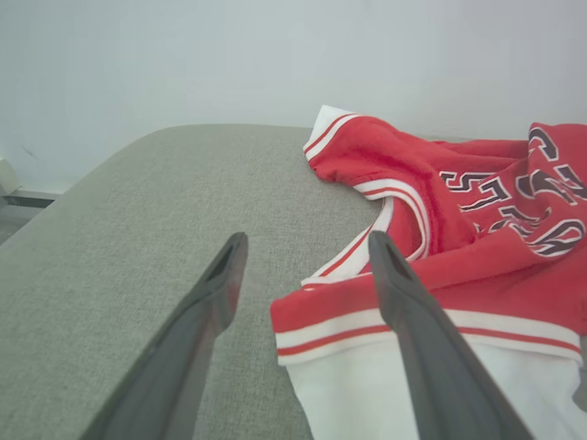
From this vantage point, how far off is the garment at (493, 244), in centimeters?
16.7 cm
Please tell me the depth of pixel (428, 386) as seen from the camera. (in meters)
0.060 m
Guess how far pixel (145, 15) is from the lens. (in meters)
0.518 m
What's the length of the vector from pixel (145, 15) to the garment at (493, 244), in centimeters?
63.4 cm
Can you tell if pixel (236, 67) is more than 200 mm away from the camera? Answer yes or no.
yes
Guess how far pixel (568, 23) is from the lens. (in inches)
16.8 in
